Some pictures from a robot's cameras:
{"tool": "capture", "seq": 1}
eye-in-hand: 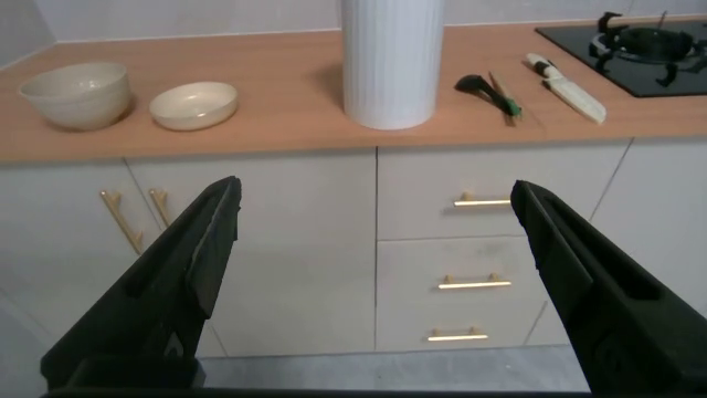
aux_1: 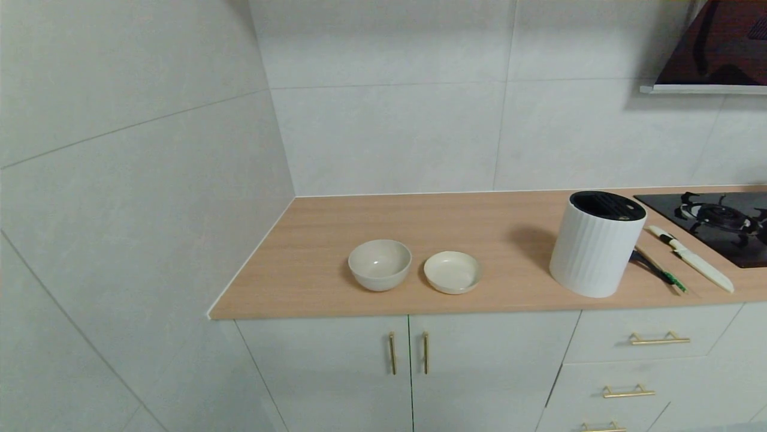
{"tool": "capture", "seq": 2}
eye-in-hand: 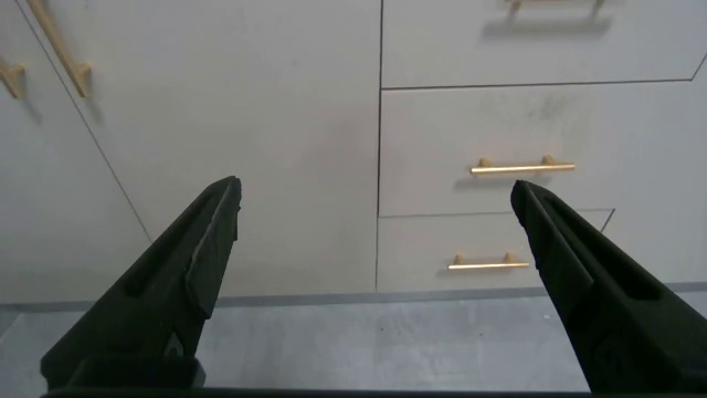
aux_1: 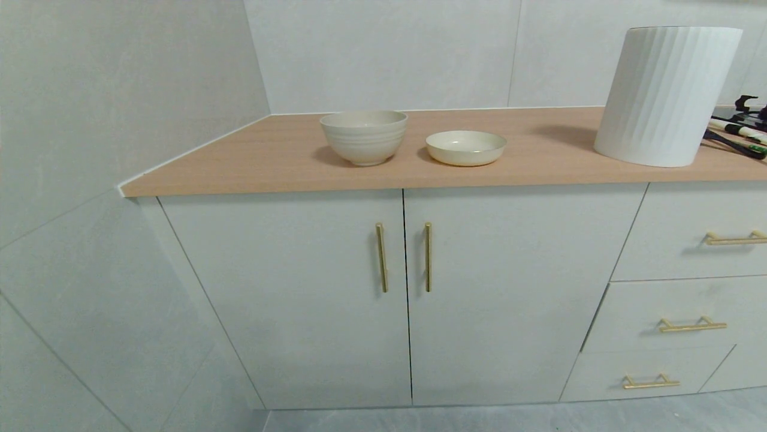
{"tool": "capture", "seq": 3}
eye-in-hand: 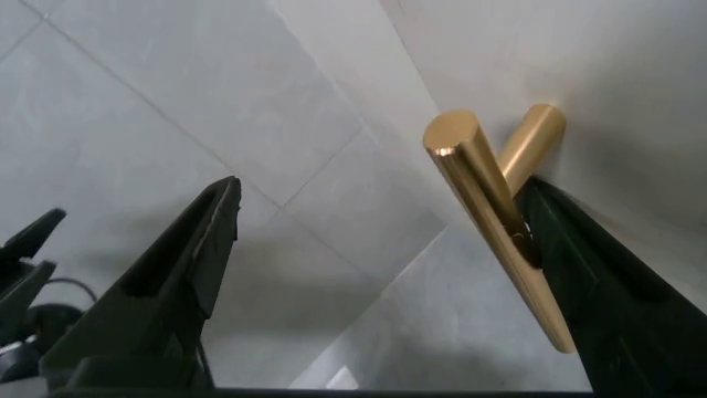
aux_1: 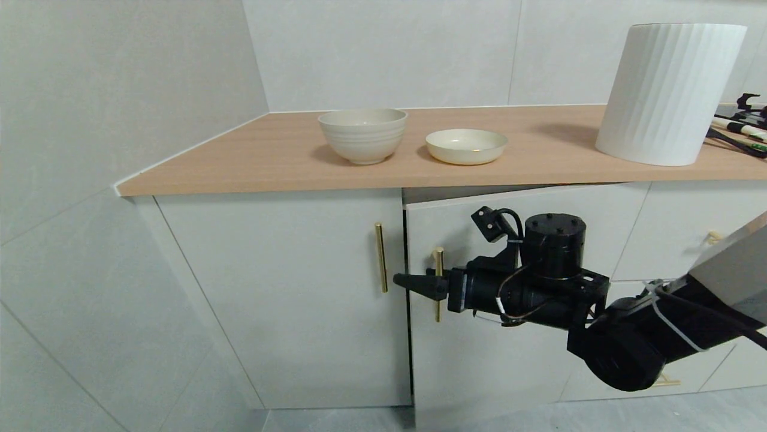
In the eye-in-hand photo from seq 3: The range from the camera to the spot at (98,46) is 42.9 centimetres.
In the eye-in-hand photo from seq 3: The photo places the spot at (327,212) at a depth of 68.6 centimetres.
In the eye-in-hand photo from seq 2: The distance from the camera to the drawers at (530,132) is 45.3 centimetres.
